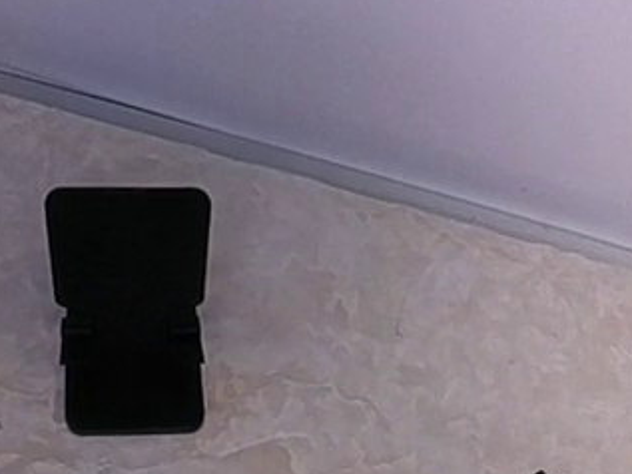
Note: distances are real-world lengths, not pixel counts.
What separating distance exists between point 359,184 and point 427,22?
0.126 metres

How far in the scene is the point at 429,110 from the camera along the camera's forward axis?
43.9 cm

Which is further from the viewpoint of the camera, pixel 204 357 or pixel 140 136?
pixel 140 136

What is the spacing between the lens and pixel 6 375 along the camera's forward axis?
33.8 cm

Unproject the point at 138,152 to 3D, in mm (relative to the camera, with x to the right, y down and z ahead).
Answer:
(-114, -54, 440)

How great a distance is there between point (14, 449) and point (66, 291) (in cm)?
9.1

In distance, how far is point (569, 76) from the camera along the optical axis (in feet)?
1.302

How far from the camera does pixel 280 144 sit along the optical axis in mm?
485

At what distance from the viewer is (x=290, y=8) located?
0.397m

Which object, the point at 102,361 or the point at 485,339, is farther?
the point at 485,339

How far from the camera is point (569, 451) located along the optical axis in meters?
0.380

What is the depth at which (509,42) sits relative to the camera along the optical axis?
386 mm

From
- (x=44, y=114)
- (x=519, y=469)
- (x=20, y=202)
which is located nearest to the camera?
(x=519, y=469)

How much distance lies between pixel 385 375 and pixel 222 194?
15.0 centimetres

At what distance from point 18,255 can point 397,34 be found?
0.254 metres

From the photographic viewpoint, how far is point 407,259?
17.20 inches

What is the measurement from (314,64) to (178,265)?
0.182 m

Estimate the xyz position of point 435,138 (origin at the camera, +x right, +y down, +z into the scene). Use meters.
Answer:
(0.079, -0.064, 0.455)

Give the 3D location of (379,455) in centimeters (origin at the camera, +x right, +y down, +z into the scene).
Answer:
(3.4, 11.5, 35.9)

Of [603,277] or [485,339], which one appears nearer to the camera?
[485,339]

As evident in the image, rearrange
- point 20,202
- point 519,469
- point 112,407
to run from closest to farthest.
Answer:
point 112,407
point 519,469
point 20,202

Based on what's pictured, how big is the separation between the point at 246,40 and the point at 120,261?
0.187m

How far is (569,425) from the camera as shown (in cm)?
39.0
